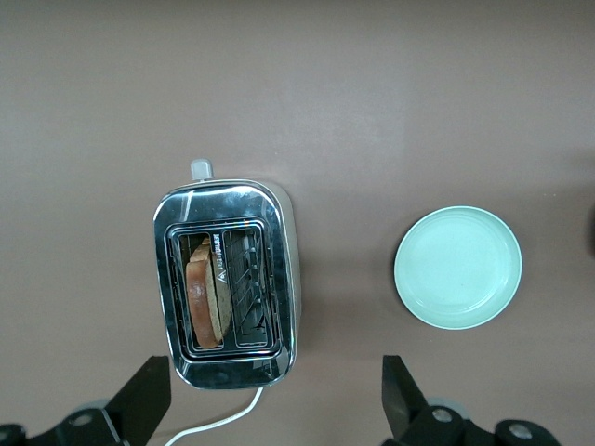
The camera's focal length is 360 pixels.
**Question:** the pale green plate how wide
Give it in centimetres. Number only.
**Answer:** 19.9

**Question:** In this image, which is closer: the pale green plate or the toaster?
**Answer:** toaster

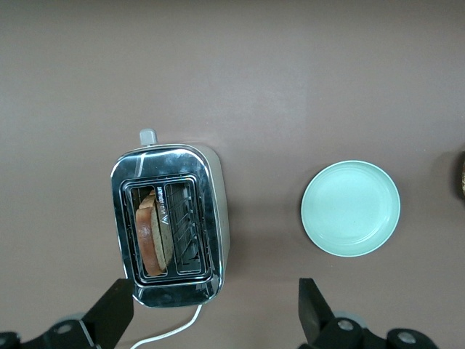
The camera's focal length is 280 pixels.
**Question:** In this image, which is closer: the toaster or the pale green plate?
**Answer:** toaster

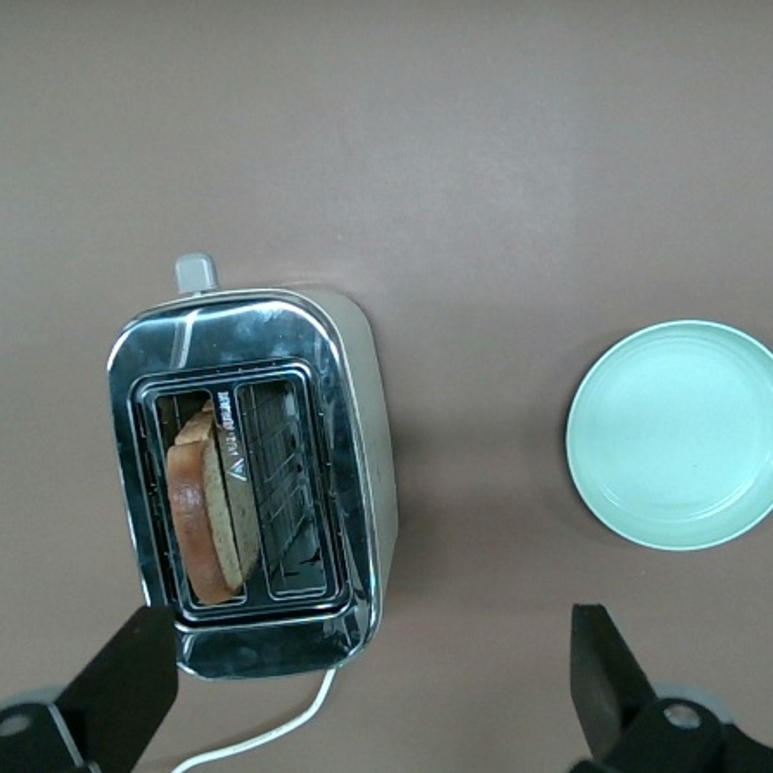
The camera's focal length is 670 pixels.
**Question:** In this image, which is closer: the pale green plate or the toaster?
**Answer:** toaster

